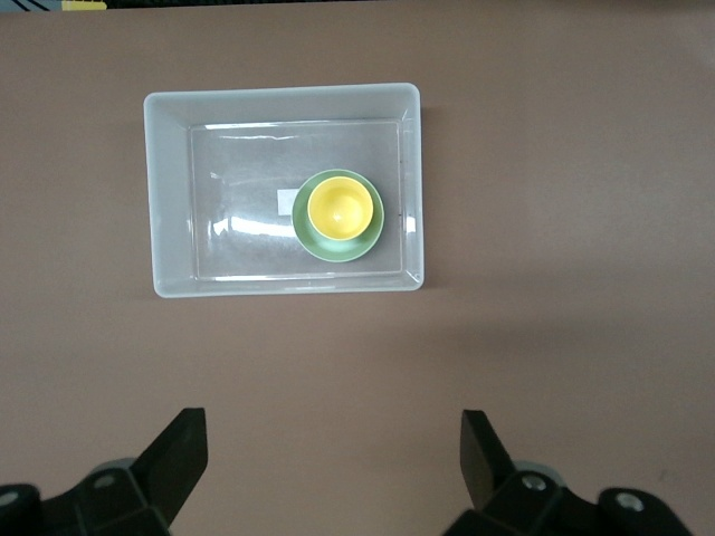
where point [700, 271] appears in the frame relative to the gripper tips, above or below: Above.
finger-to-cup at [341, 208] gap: 16 inches.
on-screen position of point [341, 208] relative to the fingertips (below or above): Above.
